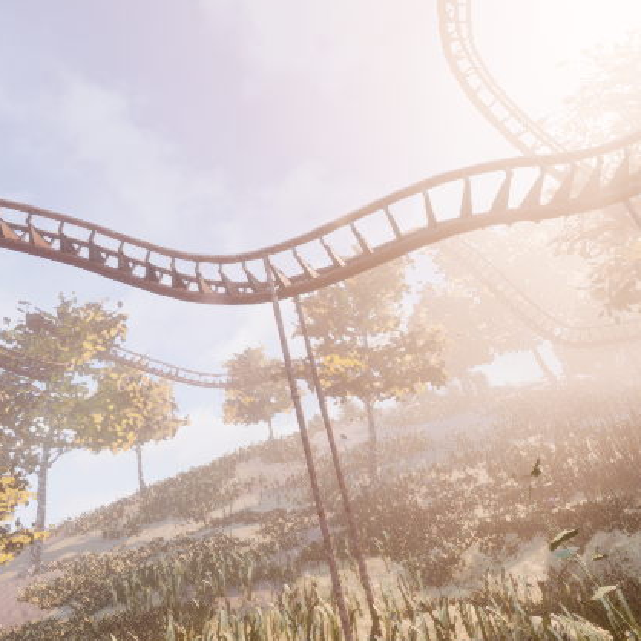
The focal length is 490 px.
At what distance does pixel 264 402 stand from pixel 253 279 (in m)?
40.9

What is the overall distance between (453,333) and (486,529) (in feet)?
153

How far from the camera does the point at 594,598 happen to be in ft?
20.1

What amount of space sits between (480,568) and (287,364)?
10.6 metres

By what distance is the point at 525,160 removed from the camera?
1229 centimetres

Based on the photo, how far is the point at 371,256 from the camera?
13188mm

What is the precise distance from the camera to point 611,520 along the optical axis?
1626 centimetres

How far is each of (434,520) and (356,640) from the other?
12.3 m

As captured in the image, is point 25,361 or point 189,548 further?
point 25,361

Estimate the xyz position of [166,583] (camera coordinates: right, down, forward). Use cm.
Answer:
(-649, 1067, 2159)

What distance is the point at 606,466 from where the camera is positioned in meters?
24.3

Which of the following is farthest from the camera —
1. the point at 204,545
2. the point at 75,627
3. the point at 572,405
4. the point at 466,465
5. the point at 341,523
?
the point at 572,405

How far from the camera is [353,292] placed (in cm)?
3400

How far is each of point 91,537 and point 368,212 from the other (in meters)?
43.0

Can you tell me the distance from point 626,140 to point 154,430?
50.4 m

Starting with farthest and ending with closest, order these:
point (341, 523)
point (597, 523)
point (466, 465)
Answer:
1. point (466, 465)
2. point (341, 523)
3. point (597, 523)

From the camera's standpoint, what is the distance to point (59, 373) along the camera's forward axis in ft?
127

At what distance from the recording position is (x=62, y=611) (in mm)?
23535

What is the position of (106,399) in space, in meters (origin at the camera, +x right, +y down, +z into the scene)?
(-16.98, 5.99, 38.71)

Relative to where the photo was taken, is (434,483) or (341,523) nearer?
(341,523)

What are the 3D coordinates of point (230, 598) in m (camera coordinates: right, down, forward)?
(-3.37, 9.92, 19.22)

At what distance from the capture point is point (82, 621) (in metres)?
20.1

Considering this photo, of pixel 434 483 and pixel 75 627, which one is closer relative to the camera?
pixel 75 627
